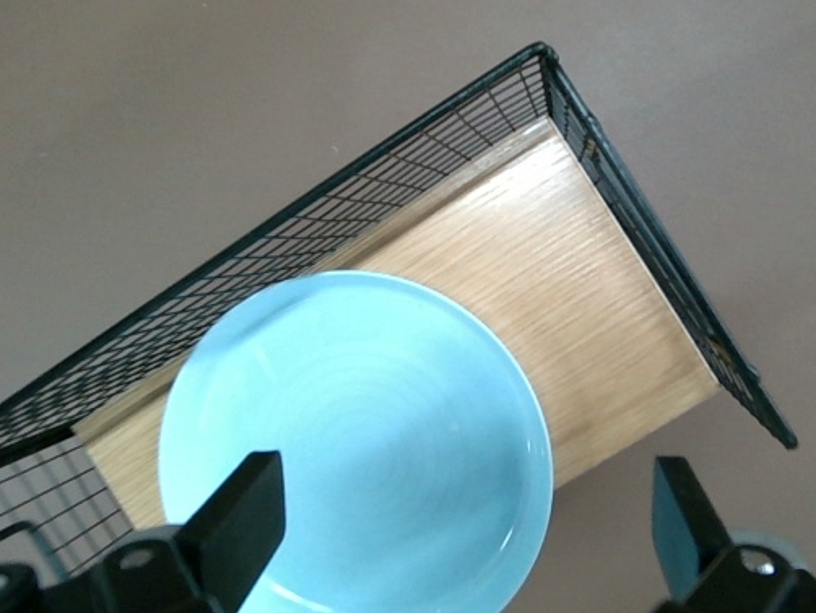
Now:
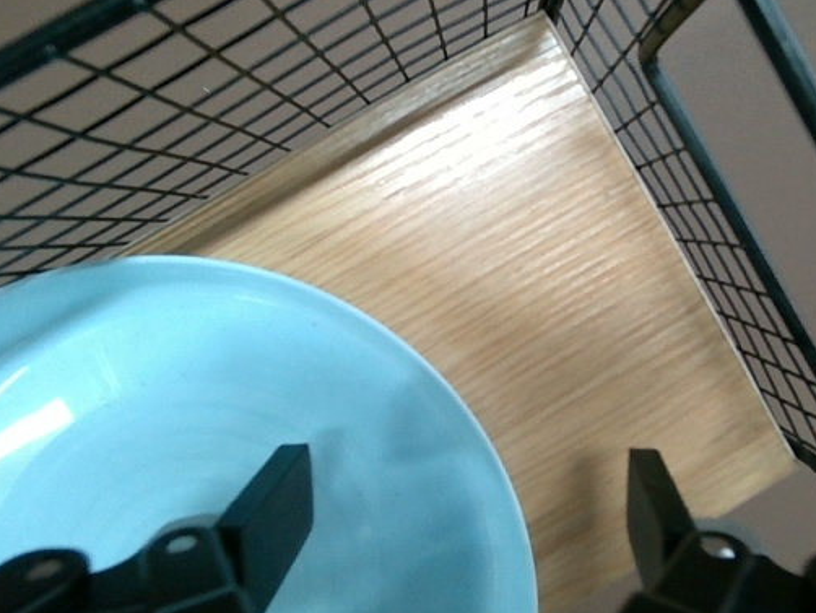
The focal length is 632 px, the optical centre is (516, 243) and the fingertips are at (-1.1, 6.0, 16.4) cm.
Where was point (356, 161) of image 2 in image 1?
[440, 210]
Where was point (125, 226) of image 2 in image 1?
[315, 255]
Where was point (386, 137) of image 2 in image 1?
[457, 195]
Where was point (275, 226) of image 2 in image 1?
[396, 250]
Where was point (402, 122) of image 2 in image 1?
[466, 186]
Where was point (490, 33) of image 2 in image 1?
[516, 129]
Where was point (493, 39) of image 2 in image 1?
[518, 132]
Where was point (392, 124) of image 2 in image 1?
[460, 187]
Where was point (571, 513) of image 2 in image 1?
[577, 417]
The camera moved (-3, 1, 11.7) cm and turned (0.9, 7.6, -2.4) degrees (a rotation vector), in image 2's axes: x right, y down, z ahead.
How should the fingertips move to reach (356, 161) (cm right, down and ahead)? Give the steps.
In image 1: (440, 210)
Lens distortion: small
Corrected for the turn = (440, 210) rotated by (-0.9, -7.6, 2.4) degrees = (354, 214)
Shift in y = 214 − 161 = 53 px
Pixels from centre = 214 − 243 = -29 px
Depth = (focal length × move down − pixels from centre × move ahead) / shift = (632 × 1 − (-29) × 11.7) / 53 = (632 − (-339.3)) / 53 = 971.3 / 53 = 18.3 cm
Right of the camera = (x − centre x) × depth / focal length = (356 − 516) × 18.3 / 632 = -4.6 cm
Down from the camera = (y − centre y) × depth / focal length = (161 − 243) × 18.3 / 632 = -2.4 cm
Offset = (right, down, depth) − fingertips = (-4.6, -2.4, 18.3) − (-1.1, 6.0, 16.4) = (-3.5, -8.4, 1.9) cm
Would closing now pinch that exact spot? no
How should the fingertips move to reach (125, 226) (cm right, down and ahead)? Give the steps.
In image 1: (315, 255)
Lens distortion: small
Corrected for the turn = (315, 255) rotated by (-0.9, -7.6, 2.4) degrees = (217, 255)
Shift in x = 217 − 125 = 92 px
Pixels from centre = 217 − 516 = -299 px
Depth = (focal length × move right − pixels from centre × move ahead) / shift = (632 × (-3) − (-299) × 11.7) / 92 = (-1896 − (-3498.3)) / 92 = 1602.3 / 92 = 17.4 cm
Right of the camera = (x − centre x) × depth / focal length = (125 − 516) × 17.4 / 632 = -10.8 cm
Down from the camera = (y − centre y) × depth / focal length = (226 − 243) × 17.4 / 632 = -0.5 cm
Offset = (right, down, depth) − fingertips = (-10.8, -0.5, 17.4) − (-1.1, 6.0, 16.4) = (-9.7, -6.5, 1.0) cm
Would closing now pinch that exact spot? no
